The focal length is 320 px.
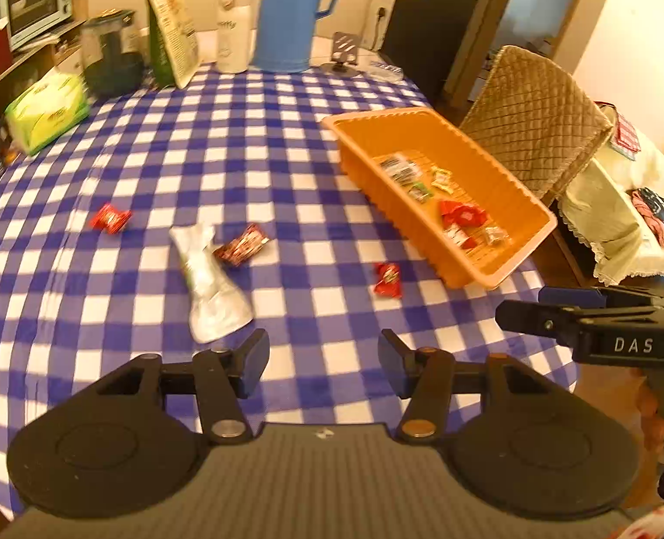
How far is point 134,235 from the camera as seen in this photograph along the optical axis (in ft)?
0.964

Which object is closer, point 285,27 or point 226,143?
point 226,143

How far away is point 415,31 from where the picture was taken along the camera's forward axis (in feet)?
2.847

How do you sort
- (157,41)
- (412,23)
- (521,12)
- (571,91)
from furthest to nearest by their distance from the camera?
(521,12) → (412,23) → (571,91) → (157,41)

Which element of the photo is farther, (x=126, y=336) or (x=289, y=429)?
(x=126, y=336)

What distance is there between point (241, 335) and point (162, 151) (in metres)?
0.285

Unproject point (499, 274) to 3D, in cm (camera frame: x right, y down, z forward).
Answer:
(15.8, 0.5, 27.8)

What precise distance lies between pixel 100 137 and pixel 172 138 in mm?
130

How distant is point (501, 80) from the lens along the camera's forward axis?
2.585 ft

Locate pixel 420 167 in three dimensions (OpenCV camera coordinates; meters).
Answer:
(0.135, -0.154, 0.464)

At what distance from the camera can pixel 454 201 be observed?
43.4 cm

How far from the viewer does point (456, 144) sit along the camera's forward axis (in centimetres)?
44.2

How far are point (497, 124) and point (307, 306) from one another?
916 mm

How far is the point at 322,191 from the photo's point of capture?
1.264 ft

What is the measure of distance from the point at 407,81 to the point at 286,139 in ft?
1.494

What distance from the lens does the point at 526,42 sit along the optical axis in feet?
9.914

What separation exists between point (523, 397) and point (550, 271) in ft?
6.319

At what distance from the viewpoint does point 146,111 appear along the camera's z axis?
42.4cm

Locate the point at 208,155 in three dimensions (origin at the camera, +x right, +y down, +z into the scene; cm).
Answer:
(-16.2, -14.9, 38.5)

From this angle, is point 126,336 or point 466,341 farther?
point 466,341

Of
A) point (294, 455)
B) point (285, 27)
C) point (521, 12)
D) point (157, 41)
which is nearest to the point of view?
point (294, 455)

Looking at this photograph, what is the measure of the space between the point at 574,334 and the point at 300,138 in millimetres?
419

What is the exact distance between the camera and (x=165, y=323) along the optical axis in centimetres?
25.2
